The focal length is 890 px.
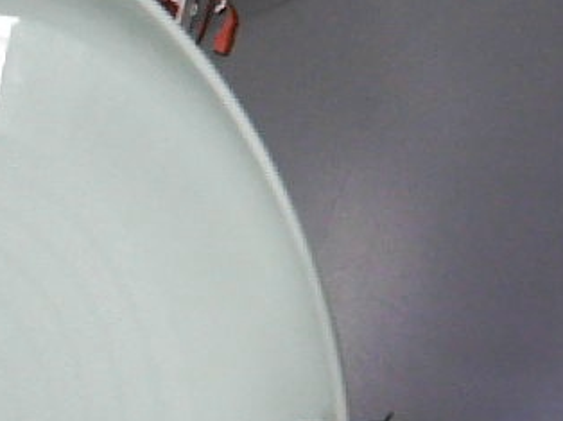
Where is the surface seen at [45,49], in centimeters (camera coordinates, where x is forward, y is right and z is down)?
(16.4, -4.2, -2.9)

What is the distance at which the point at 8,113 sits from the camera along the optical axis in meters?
0.17

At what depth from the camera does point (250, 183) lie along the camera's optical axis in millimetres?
146

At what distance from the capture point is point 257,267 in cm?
14.9

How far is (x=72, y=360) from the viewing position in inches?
6.20

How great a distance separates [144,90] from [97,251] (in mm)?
29

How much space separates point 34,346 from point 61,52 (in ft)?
0.17

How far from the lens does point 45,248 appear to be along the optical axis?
0.16 metres

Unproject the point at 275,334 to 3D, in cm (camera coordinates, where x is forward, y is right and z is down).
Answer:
(14.6, -0.1, 2.0)

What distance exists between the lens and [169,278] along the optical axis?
0.505ft

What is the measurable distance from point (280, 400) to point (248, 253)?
0.03 meters

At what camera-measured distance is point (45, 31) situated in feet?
0.54

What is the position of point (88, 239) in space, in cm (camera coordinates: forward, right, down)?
(15.9, -3.4, 0.5)

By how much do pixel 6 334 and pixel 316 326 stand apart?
0.06 metres

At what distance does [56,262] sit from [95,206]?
12 mm

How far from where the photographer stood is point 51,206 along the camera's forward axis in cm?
16.1

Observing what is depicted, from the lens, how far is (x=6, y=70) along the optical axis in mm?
166
